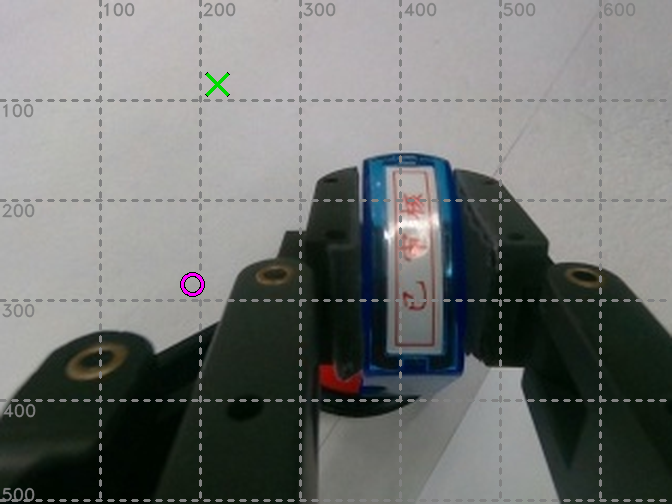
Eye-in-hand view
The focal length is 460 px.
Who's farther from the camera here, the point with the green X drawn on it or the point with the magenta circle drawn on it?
point with the green X drawn on it

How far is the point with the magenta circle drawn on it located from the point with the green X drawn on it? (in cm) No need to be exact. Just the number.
9

